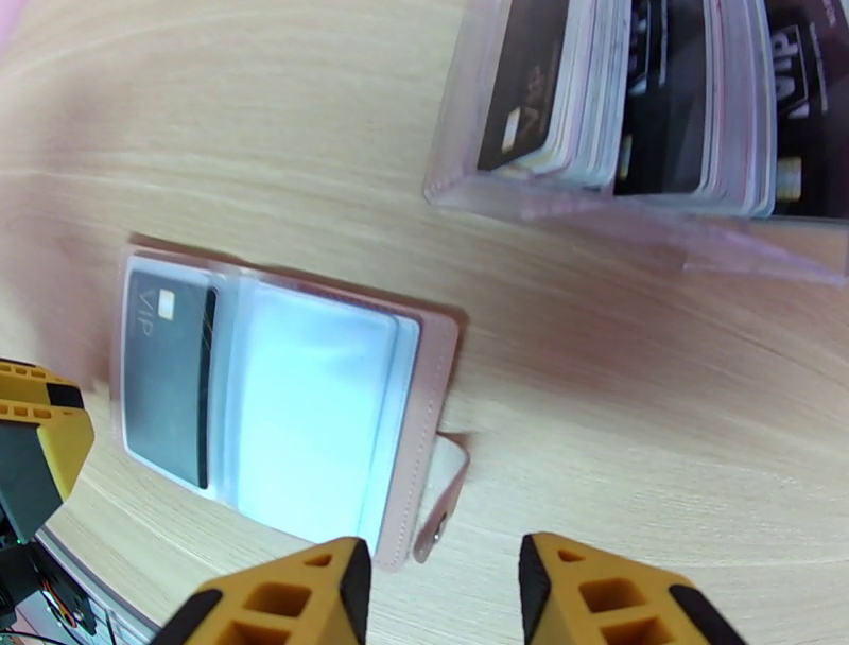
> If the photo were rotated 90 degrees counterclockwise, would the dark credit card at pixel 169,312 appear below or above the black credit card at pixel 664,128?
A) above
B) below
B) below
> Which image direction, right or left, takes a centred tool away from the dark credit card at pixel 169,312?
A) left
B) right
B) right
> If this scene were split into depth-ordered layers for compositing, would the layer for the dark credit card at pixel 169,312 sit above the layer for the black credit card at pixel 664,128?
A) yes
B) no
B) no
